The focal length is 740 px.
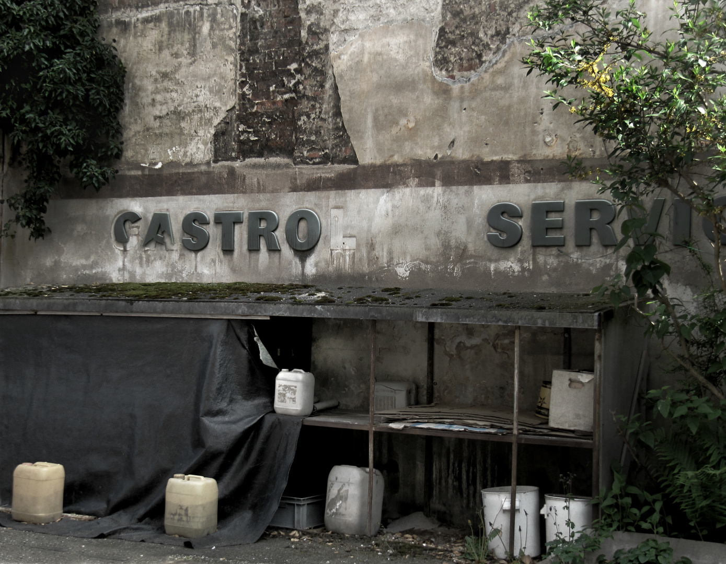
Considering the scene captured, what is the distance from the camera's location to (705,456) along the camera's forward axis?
6211mm

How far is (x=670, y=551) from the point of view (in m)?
5.86

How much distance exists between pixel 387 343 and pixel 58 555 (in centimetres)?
407

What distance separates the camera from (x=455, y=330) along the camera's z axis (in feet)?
27.7

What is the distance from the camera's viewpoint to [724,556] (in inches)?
226

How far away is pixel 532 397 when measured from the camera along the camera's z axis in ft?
26.4

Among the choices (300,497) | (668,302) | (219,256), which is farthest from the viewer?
(219,256)

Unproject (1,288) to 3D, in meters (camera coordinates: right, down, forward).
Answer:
(-5.12, 0.09, 10.55)

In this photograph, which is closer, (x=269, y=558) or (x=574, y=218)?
(x=269, y=558)

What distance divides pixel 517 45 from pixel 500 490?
4.85 metres

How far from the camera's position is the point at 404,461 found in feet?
28.0

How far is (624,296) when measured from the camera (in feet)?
23.1

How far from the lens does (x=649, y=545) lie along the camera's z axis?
5.93 metres

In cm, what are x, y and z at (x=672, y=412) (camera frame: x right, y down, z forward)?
(307, 130, 738)

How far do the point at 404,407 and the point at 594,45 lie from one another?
13.8ft

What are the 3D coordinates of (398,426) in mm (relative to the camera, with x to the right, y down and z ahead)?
(339, 1403, 7199)

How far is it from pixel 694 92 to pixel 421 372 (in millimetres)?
4093

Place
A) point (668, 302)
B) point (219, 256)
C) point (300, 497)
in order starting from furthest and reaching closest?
point (219, 256) → point (300, 497) → point (668, 302)

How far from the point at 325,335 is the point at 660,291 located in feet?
12.9

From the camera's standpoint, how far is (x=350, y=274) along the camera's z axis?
900cm

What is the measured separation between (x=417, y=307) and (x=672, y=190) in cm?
254

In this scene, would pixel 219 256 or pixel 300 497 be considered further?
pixel 219 256
